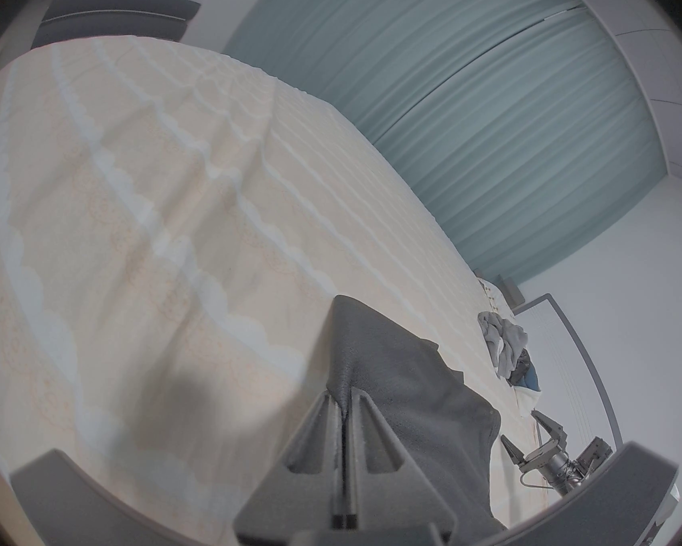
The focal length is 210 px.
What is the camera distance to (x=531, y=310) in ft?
3.955

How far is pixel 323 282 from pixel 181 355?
11.5 cm

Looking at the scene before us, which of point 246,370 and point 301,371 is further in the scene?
point 301,371

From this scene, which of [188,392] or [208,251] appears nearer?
[188,392]

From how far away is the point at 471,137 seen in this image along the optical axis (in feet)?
3.593

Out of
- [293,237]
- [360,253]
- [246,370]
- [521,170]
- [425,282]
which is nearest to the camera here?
[246,370]

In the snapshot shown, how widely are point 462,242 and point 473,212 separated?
25.2cm

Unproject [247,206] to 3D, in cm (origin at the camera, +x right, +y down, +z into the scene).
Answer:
(-7.2, -5.2, 15.1)

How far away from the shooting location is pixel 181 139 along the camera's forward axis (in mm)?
130

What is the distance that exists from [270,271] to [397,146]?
4.921 feet

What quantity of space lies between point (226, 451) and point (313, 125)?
1.818 feet

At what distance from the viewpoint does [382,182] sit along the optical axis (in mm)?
564

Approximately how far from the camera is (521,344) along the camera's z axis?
491 mm

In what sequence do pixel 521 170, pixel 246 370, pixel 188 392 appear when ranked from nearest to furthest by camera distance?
pixel 188 392, pixel 246 370, pixel 521 170

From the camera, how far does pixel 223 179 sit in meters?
0.141

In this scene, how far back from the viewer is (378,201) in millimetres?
416

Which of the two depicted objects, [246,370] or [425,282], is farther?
[425,282]

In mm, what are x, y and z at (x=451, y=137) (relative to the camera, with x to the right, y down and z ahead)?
(722, -911, 1139)

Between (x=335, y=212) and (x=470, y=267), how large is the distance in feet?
5.683

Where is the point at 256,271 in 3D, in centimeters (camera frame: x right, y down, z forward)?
(-5.4, -0.1, 12.8)

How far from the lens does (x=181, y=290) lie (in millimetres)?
88

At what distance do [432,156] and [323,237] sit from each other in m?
1.440

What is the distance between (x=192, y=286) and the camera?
0.093 metres
